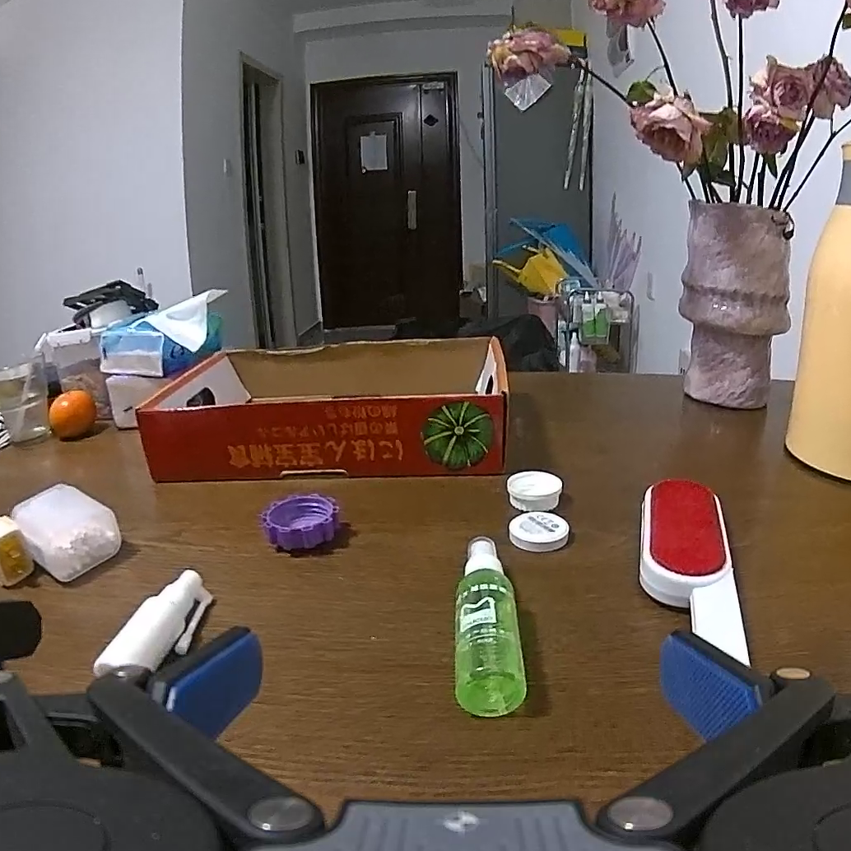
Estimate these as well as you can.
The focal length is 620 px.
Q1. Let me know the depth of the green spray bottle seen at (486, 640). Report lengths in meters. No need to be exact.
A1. It's 0.28 meters away.

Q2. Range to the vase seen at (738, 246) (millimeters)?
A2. 582 millimeters or so.

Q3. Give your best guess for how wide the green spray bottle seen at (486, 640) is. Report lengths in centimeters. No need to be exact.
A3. It's about 3 centimeters across.

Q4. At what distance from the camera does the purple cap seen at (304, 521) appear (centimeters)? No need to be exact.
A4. It's 41 centimeters away.

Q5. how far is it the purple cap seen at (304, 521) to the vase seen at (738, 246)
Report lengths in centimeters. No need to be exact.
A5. I'd say 53 centimeters.

